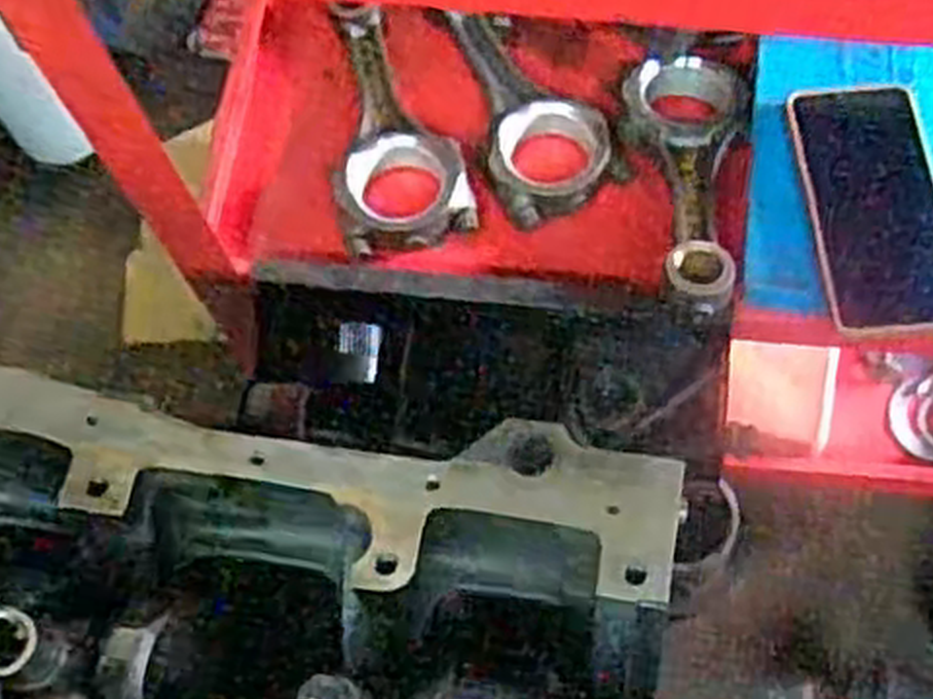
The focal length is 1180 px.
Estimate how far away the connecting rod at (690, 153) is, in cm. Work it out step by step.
Endpoints: (690, 51), (690, 310)
Real size ~ 16.2 cm
Size in pixels = 310 - 51 = 259 px
Depth = focal length * real size / size in pixels = 1180 * 16.2 / 259 = 73.8 cm
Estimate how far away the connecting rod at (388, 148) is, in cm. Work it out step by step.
Endpoints: (357, 5), (418, 249)
Real size ~ 16.7 cm
Size in pixels = sqrt((418 - 357)**2 + (249 - 5)**2) = 252 px
Depth = focal length * real size / size in pixels = 1180 * 16.7 / 252 = 78.2 cm
